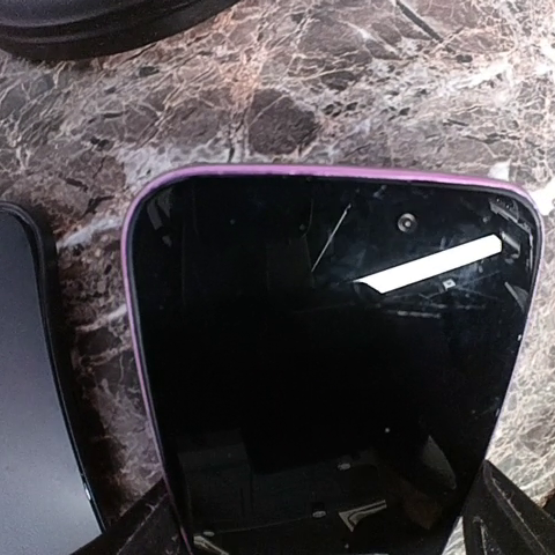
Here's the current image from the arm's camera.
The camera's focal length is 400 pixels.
**Where does the black round-based stand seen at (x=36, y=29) sit, left or right, with respect to the gripper? Reply in plain English.**
Measured against the claw, the black round-based stand lies left.

**What do the fingertips have to move, sideways, up/down and forward/back, to reach the phone seen at (x=26, y=494)? [inches] Round it. Reply in plain English.**
The three-part move needed to put the fingertips on the phone seen at (x=26, y=494) is 3 in left, 0 in down and 1 in back.

